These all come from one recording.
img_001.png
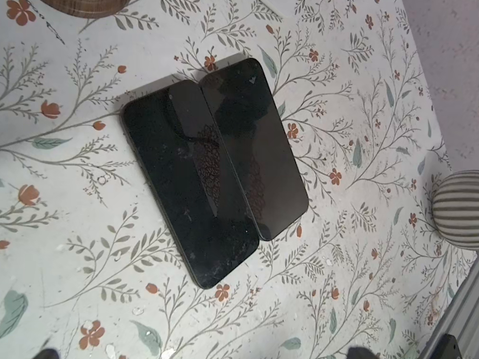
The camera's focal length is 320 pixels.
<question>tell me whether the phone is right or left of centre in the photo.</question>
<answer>left</answer>
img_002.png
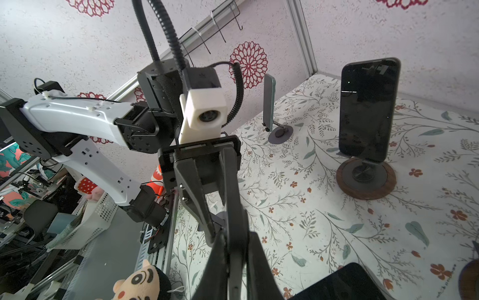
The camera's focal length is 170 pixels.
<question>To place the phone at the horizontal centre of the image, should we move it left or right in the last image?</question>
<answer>left</answer>
